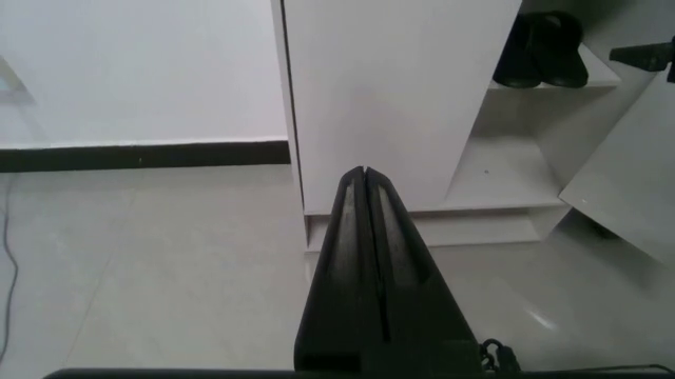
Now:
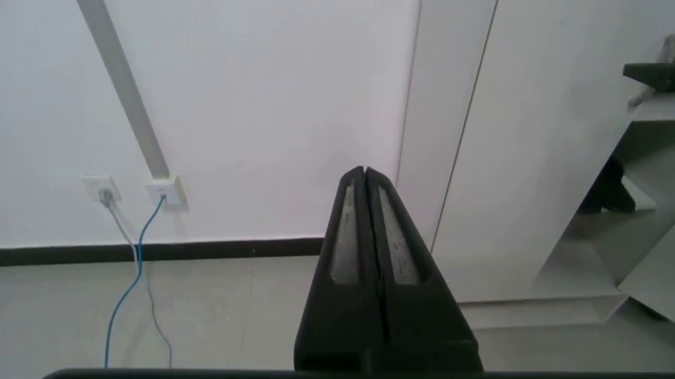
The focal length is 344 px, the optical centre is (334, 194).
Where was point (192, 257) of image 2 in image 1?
[63, 168]
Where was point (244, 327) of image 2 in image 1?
[110, 249]
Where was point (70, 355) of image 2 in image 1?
out of view
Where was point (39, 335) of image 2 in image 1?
out of view
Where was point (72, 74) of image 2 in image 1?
out of view
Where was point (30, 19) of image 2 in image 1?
out of view
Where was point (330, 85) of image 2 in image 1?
out of view
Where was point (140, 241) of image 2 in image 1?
out of view
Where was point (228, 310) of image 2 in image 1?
[96, 228]
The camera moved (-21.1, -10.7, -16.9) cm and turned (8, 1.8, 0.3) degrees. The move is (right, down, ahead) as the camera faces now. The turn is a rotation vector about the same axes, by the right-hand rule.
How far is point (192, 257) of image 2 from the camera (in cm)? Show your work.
Same point in image 1: (63, 168)
Lens distortion: small
With the camera's turn undone = (63, 168) rotated by (-8, -1.8, -0.3) degrees = (45, 218)
Shift in x = 45 - 192 = -147 px
Pixels from centre = 45 - 334 = -289 px
Depth = (focal length × move right - pixels from centre × move ahead) / shift = (344 × (-21.1) - (-289) × (-16.9)) / (-147) = (-7258.4 - 4884.1) / (-147) = -12142.5 / (-147) = 82.6 cm
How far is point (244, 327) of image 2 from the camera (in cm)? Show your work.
Same point in image 1: (110, 249)
Lens distortion: small
With the camera's turn undone = (110, 249) rotated by (-8, -1.8, -0.3) degrees = (87, 303)
Shift in x = 87 - 244 = -157 px
Pixels from centre = 87 - 334 = -247 px
Depth = (focal length × move right - pixels from centre × move ahead) / shift = (344 × (-21.1) - (-247) × (-16.9)) / (-157) = (-7258.4 - 4174.3) / (-157) = -11432.7 / (-157) = 72.8 cm
